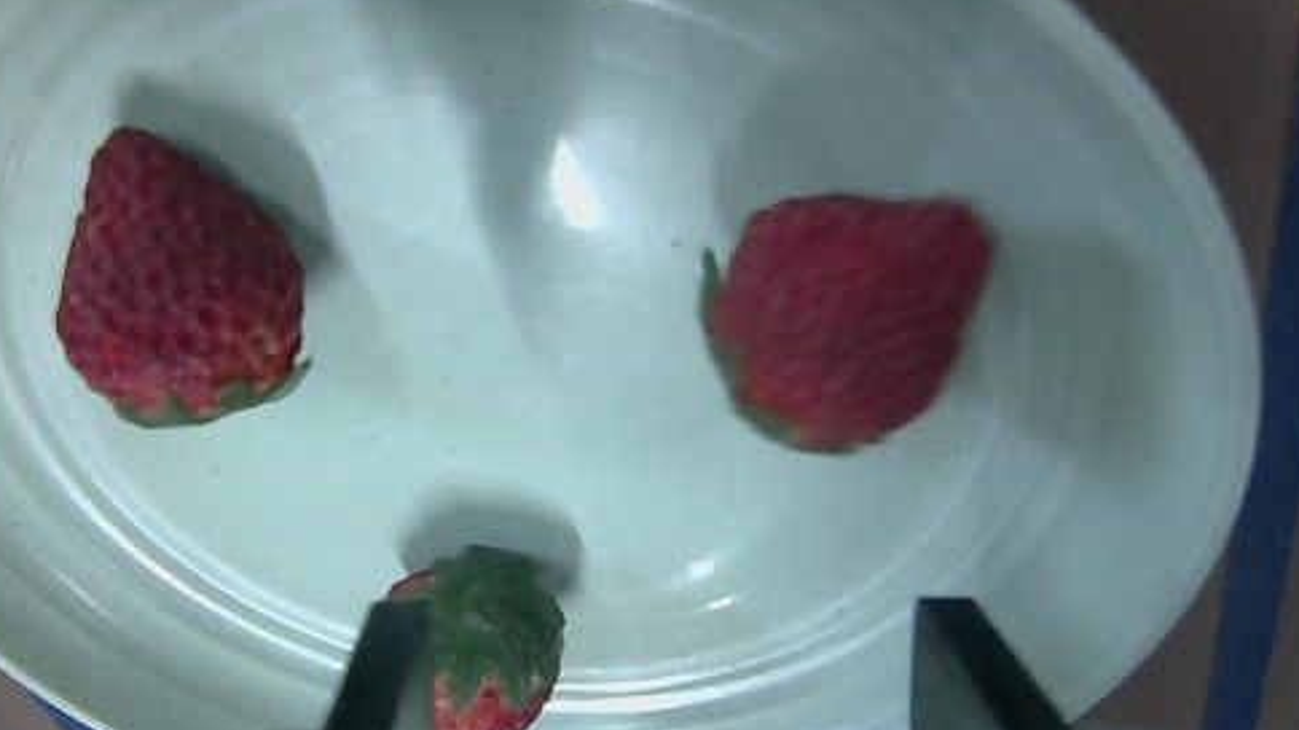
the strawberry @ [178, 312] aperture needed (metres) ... 0.029
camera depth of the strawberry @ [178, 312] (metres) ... 0.153
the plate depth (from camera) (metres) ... 0.145
